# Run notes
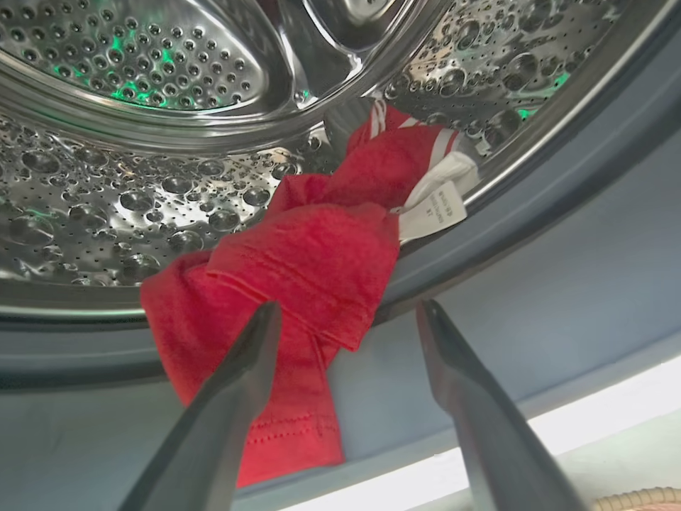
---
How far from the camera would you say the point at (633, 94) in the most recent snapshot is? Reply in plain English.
It's 3.9 in away.
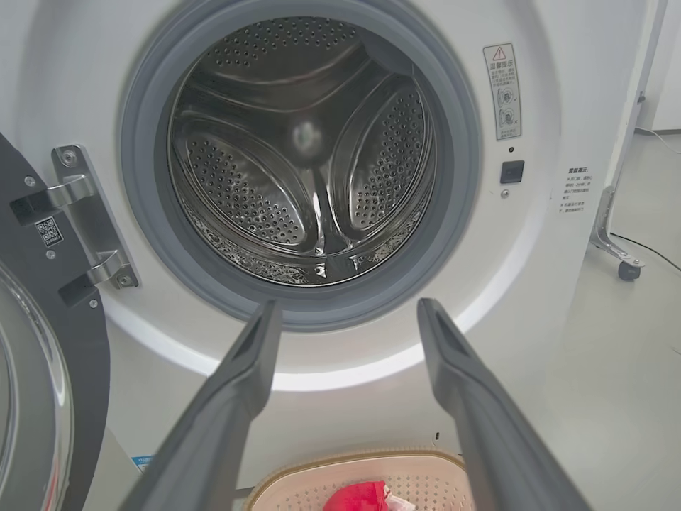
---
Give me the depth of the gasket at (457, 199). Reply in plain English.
That's 12.9 in.
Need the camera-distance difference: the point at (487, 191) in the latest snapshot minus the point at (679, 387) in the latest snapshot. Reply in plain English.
Depth difference is -11.5 in.
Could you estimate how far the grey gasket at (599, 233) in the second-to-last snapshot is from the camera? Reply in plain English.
Somewhere near 4.0 in.
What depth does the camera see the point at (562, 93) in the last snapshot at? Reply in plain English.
The point at (562, 93) in the last snapshot sits about 10.8 in away.
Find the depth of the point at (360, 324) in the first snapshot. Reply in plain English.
I'd say 4.9 in.
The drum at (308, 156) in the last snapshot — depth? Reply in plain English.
23.9 in, roughly.
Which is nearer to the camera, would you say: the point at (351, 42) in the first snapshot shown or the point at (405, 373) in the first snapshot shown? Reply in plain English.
Should be the point at (405, 373) in the first snapshot shown.
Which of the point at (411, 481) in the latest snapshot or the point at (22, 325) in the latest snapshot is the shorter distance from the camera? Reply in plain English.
I'd say the point at (22, 325) in the latest snapshot.
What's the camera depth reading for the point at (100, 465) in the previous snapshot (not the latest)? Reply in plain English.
Roughly 3.7 in from the viewpoint.
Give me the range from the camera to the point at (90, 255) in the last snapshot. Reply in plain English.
It's 12.0 in away.
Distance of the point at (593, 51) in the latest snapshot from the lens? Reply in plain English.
Roughly 10.3 in from the viewpoint.
